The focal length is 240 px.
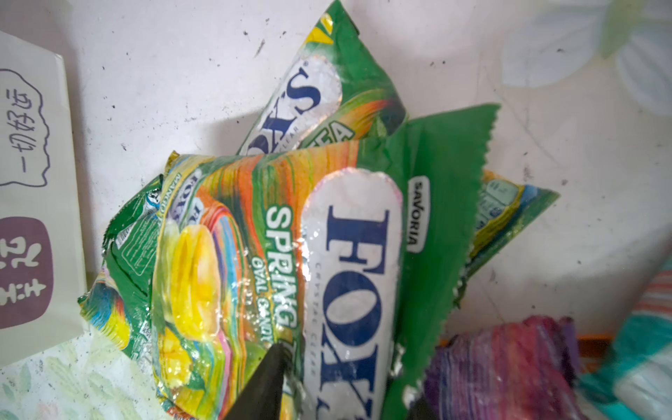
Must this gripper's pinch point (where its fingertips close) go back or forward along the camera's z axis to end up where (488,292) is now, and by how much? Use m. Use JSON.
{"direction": "forward", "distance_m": 0.038}

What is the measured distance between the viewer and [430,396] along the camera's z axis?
9.0 centimetres

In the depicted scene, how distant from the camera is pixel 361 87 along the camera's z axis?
0.349 ft

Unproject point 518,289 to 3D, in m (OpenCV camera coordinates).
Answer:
(0.104, 0.036, 0.129)

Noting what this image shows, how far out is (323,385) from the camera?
0.212 ft

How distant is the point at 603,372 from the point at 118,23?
340mm

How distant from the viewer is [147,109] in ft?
0.574

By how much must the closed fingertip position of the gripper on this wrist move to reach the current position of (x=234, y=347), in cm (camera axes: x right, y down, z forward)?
(-3.6, -0.7, -0.9)

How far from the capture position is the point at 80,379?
0.228 meters

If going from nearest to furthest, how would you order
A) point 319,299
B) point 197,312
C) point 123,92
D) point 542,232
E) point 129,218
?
point 319,299, point 197,312, point 542,232, point 129,218, point 123,92

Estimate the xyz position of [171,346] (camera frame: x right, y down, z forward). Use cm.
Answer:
(-7.1, 5.3, 10.5)

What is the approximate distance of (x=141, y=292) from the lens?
15.0 cm

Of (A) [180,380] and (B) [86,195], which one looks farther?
(B) [86,195]

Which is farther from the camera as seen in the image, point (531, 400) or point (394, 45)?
point (394, 45)

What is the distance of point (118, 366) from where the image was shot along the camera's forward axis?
21.4cm

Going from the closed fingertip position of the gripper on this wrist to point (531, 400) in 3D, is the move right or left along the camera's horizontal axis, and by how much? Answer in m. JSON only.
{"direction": "right", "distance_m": 0.068}

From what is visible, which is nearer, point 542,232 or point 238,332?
point 238,332

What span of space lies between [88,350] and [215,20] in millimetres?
289

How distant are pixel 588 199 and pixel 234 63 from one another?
21.3 cm

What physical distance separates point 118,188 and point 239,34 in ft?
0.485

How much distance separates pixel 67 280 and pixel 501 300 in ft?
1.039

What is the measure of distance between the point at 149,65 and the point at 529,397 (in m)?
0.271

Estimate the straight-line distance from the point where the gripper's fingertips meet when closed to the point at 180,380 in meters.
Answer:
0.071

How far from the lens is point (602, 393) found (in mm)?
92

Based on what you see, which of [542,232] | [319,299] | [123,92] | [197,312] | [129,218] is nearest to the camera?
[319,299]

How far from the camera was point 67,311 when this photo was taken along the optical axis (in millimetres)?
198

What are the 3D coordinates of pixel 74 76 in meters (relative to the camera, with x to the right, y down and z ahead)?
(-0.203, -0.107, 0.188)
